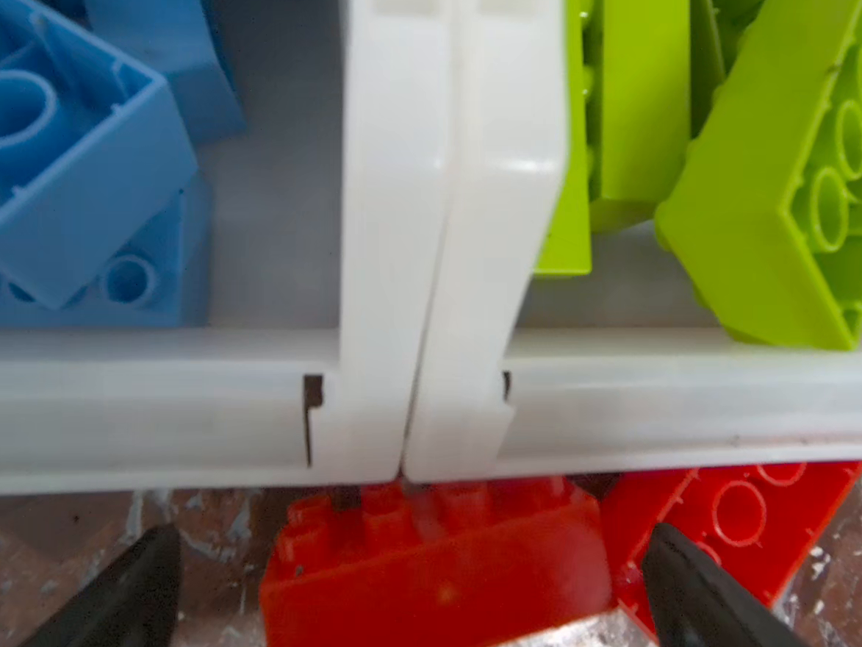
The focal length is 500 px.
Looking through the camera, the red plastic lego brick located at (x=411, y=580) is about 3.4 in away.
The lateral offset of the lime green brick located at (x=774, y=215) from the gripper fingertips is 2.1 in to the right.
